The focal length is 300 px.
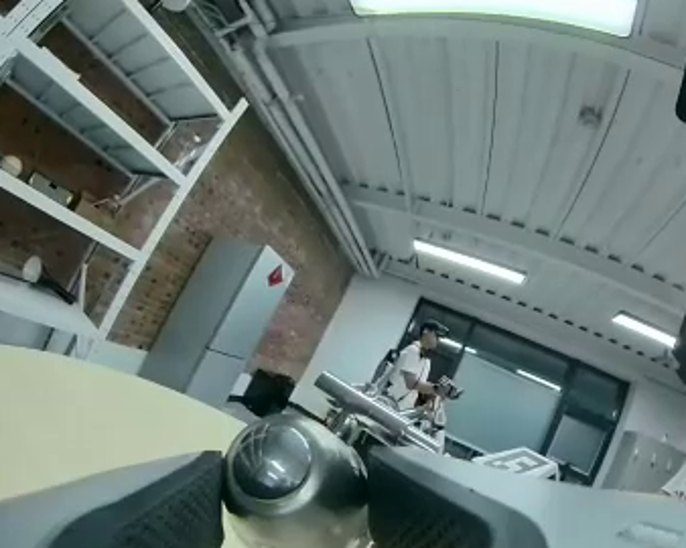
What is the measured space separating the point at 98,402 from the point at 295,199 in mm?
2961

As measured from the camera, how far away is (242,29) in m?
1.718

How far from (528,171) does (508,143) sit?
0.298 metres

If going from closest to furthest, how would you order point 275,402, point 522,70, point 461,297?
point 522,70 < point 275,402 < point 461,297

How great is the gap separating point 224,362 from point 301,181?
204.2 centimetres

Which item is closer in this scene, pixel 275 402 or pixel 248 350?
pixel 248 350

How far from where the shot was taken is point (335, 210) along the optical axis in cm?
342.9

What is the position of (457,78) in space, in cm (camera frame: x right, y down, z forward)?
(75.2, -123.7, 178.2)

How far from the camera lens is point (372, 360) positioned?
183.79 inches

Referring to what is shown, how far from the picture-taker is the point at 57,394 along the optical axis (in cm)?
34.7

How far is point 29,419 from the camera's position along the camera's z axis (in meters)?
0.252

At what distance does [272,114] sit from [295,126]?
7.90 inches

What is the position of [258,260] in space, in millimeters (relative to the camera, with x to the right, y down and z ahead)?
(-575, -97, 2047)

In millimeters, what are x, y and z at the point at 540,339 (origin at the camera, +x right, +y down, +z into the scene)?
(2972, 909, 4220)

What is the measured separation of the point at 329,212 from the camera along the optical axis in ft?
11.612

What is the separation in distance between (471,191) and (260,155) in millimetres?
1897

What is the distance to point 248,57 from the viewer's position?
1.781 meters

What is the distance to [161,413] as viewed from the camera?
540 millimetres

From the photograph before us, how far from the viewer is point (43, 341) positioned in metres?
1.256

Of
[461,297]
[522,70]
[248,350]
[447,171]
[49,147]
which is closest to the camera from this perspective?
[49,147]

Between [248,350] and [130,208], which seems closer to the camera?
[130,208]

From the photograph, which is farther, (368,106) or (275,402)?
(275,402)

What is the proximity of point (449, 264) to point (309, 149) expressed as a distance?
2.687m
